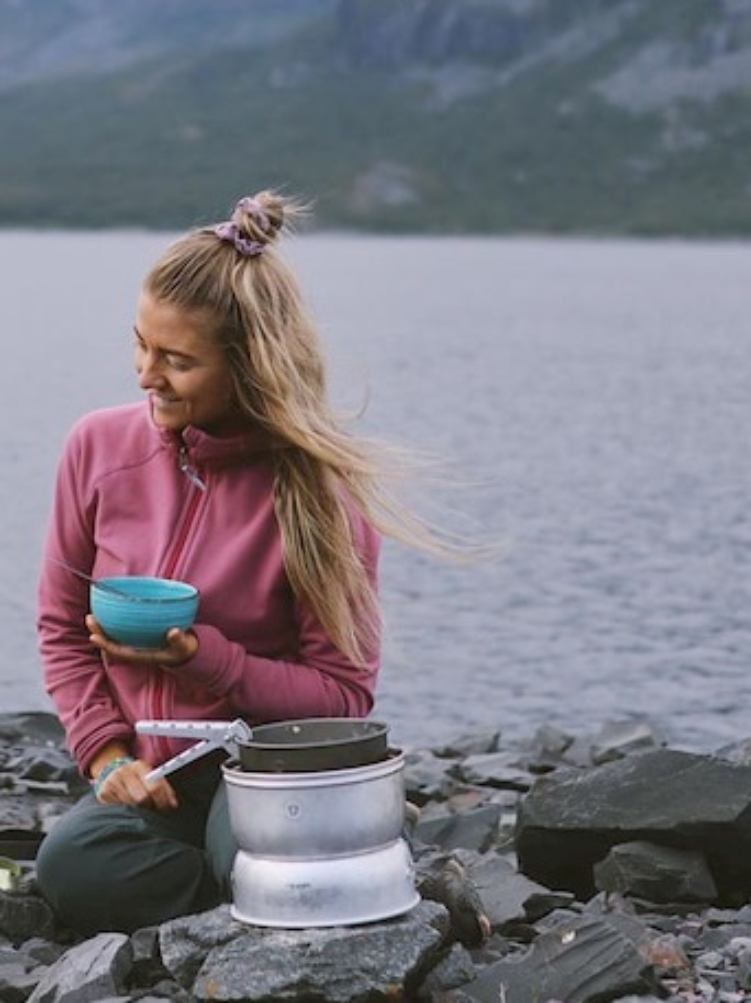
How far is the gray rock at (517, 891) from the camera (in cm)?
653.1
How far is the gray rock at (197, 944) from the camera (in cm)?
545.7
